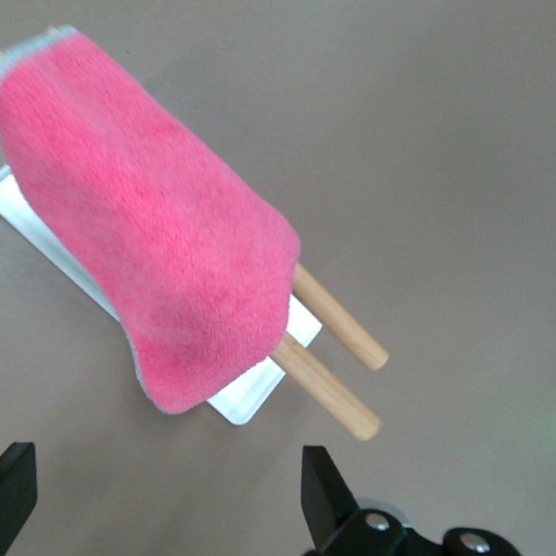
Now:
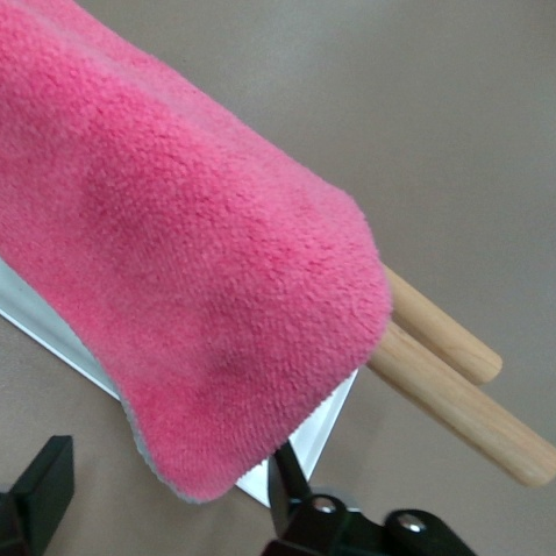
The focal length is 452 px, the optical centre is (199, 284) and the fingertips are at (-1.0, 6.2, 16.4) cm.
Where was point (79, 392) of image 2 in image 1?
[105, 325]
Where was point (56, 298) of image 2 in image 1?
[94, 272]
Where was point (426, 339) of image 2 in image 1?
[337, 337]
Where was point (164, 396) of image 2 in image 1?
[155, 349]
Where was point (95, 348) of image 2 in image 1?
[117, 309]
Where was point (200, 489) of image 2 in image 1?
[170, 407]
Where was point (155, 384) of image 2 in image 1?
[150, 340]
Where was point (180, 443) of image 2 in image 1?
[160, 379]
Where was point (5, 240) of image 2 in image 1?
[63, 234]
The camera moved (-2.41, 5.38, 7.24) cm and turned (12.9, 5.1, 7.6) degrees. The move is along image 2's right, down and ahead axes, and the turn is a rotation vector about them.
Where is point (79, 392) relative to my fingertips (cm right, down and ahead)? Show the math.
Same point in image 1: (105, 325)
Lens distortion: small
Corrected for the turn = (105, 325) rotated by (-12.9, -5.1, -7.6) degrees = (70, 450)
Shift in y = 450 - 392 = 58 px
Pixels from centre = 450 - 284 = 166 px
Depth = (focal length * move down - pixels from centre * move ahead) / shift = (452 * 5.38 - 166 * 7.24) / 58 = (2431.76 - 1201.84) / 58 = 1229.92 / 58 = 21.2 cm
Right of the camera = (x - centre x) * depth / focal length = (79 - 199) * 21.2 / 452 = -5.6 cm
Down from the camera = (y - centre y) * depth / focal length = (392 - 284) * 21.2 / 452 = 5.1 cm
From the fingertips = (right, down, depth) - fingertips = (-5.6, 5.1, 21.2) - (-1.0, 6.2, 16.4) = (-4.6, -1.1, 4.8) cm
Between the fingers? no
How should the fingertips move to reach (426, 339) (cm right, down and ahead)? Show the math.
Same point in image 1: (337, 337)
Lens distortion: small
Corrected for the turn = (337, 337) rotated by (-12.9, -5.1, -7.6) degrees = (312, 425)
Shift in x = 312 - 426 = -114 px
Pixels from centre = 312 - 199 = 113 px
Depth = (focal length * move right - pixels from centre * move ahead) / shift = (452 * (-2.41) - 113 * 7.24) / (-114) = (-1089.32 - 818.12) / (-114) = -1907.44 / (-114) = 16.7 cm
Right of the camera = (x - centre x) * depth / focal length = (426 - 199) * 16.7 / 452 = 8.4 cm
Down from the camera = (y - centre y) * depth / focal length = (339 - 284) * 16.7 / 452 = 2.0 cm
From the fingertips = (right, down, depth) - fingertips = (8.4, 2.0, 16.7) - (-1.0, 6.2, 16.4) = (9.4, -4.2, 0.3) cm
Between the fingers? no
